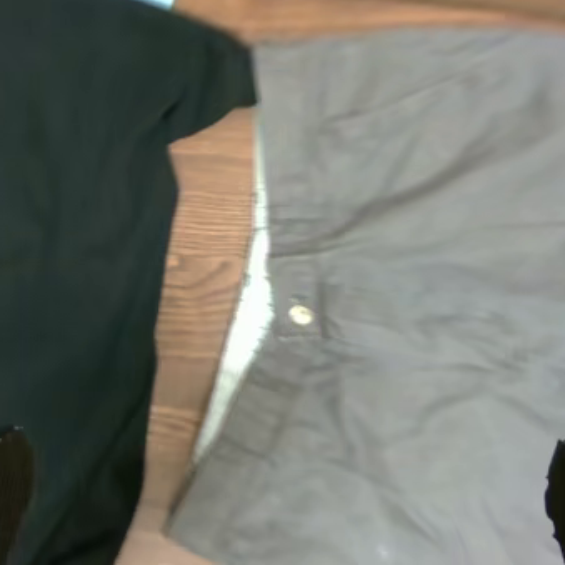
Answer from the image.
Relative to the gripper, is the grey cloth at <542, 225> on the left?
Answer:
No
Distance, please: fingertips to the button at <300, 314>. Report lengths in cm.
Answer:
Roughly 35.1 centimetres
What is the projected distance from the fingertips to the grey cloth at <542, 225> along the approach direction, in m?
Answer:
Roughly 0.367 metres
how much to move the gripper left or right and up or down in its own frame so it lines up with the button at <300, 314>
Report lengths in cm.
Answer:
Right: 0.5 centimetres and down: 15.9 centimetres
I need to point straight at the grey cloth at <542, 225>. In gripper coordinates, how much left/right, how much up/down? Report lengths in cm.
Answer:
Right: 21.6 centimetres and down: 10.2 centimetres
